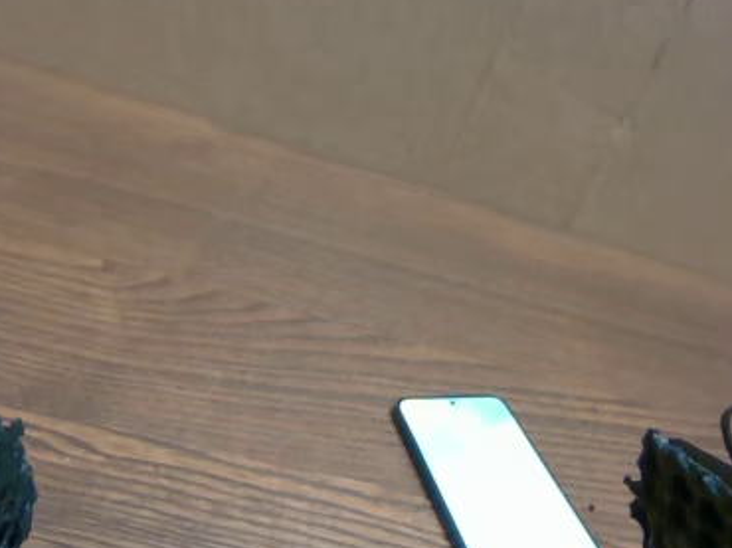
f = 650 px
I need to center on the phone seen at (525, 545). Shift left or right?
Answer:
right
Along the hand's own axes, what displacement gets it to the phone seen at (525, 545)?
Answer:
8.8 cm to the right, then 19.0 cm down, then 13.6 cm forward
